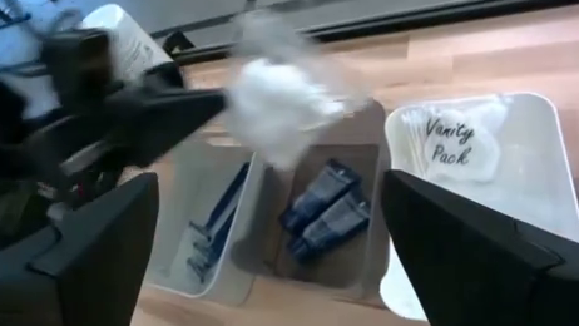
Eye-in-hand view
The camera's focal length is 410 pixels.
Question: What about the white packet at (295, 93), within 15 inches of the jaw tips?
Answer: Yes

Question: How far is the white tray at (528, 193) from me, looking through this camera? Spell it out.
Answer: Fourteen inches

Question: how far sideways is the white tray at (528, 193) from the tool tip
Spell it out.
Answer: Ten inches right

